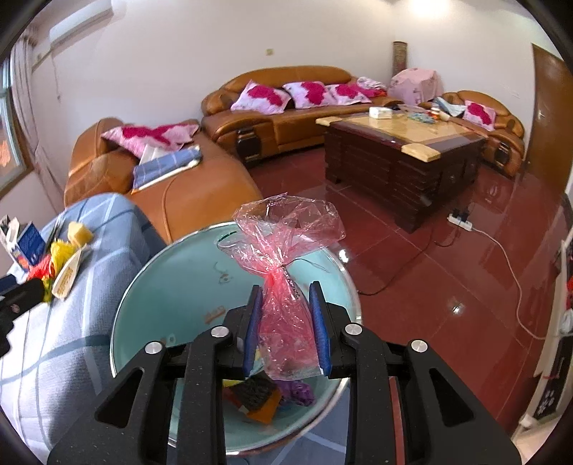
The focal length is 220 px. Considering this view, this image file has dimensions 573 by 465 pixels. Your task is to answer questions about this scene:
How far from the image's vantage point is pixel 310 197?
1.401 metres

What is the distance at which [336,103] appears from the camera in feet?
6.622

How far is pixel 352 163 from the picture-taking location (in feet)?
3.993

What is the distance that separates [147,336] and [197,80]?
8.626ft

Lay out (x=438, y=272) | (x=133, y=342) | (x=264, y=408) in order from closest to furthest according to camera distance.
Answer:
(x=133, y=342), (x=264, y=408), (x=438, y=272)

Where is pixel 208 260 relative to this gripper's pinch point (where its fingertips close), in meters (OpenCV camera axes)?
(-0.091, -0.006, 0.124)

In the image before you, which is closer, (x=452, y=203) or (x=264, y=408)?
(x=264, y=408)

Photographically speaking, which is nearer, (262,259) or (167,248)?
(262,259)

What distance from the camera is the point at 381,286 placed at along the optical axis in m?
0.840

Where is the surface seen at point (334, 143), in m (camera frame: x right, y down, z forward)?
(0.314, -0.565, 1.263)

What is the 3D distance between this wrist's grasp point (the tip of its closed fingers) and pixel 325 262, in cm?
7.5

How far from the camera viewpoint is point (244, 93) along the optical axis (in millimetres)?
1831

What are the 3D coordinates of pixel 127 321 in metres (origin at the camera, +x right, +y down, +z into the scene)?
(-0.150, 0.084, 0.162)

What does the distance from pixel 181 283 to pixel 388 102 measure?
279.1 centimetres

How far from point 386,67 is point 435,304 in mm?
4143

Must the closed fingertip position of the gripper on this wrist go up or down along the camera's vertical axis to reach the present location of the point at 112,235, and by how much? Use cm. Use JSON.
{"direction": "up", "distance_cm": 3.5}

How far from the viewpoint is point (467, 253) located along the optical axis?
33.89 inches

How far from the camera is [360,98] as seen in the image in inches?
80.63

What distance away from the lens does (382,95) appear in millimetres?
2164

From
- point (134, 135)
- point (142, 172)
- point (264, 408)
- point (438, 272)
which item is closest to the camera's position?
point (264, 408)

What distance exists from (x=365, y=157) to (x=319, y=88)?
1.464m

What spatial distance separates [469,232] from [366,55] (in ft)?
11.008

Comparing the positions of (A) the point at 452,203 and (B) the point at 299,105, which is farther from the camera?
(B) the point at 299,105

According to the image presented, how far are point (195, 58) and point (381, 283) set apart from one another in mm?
2703

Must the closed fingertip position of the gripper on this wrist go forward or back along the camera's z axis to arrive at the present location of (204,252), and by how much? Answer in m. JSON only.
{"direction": "forward", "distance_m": 0.117}

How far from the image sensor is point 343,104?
201.2 centimetres

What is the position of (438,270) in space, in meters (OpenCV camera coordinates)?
(0.718, 0.165, 0.833)
